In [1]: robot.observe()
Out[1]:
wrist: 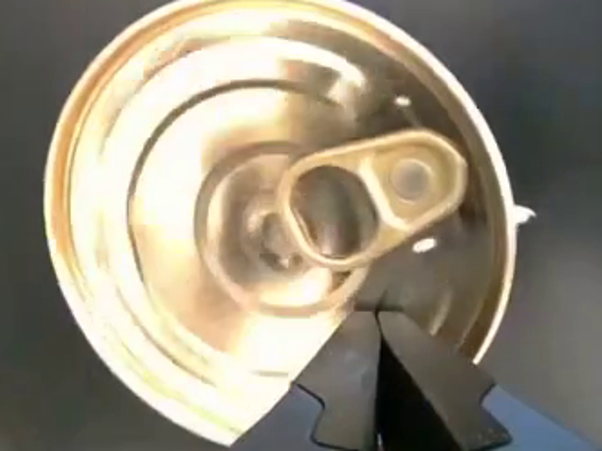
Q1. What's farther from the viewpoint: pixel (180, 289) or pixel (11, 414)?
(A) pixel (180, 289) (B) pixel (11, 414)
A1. B

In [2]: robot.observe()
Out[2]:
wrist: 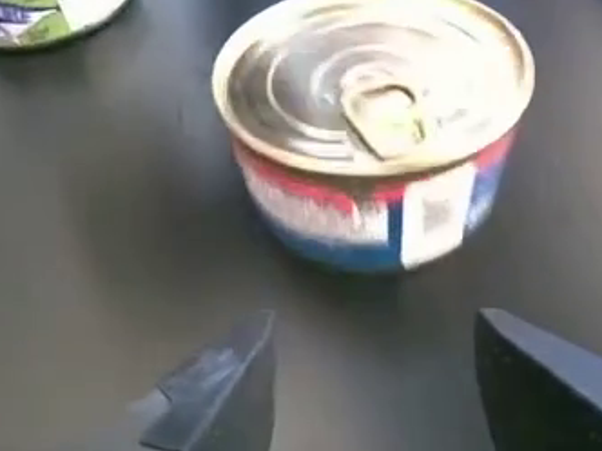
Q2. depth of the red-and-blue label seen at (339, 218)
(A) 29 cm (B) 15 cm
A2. B

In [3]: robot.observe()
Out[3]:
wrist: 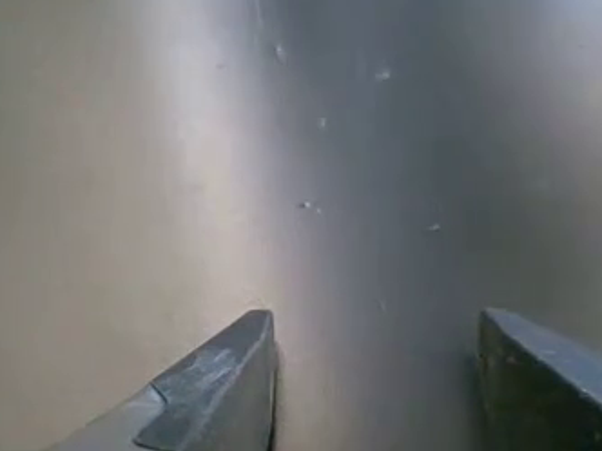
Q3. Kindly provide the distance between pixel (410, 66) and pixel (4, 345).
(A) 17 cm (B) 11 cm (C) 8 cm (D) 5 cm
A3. B

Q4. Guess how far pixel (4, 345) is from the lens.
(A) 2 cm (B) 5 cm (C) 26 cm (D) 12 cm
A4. D

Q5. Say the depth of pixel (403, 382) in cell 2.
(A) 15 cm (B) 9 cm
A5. A

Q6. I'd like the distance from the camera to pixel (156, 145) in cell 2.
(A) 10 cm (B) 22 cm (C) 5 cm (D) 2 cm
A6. B

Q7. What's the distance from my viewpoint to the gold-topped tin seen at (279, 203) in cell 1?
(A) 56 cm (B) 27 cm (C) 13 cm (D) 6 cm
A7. C

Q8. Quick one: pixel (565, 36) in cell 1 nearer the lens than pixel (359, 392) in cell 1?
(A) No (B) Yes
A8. A

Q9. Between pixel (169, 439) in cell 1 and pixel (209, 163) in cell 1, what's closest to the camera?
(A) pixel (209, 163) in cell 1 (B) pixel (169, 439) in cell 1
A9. A

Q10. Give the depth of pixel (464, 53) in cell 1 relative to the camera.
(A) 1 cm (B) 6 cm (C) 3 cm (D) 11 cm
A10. D

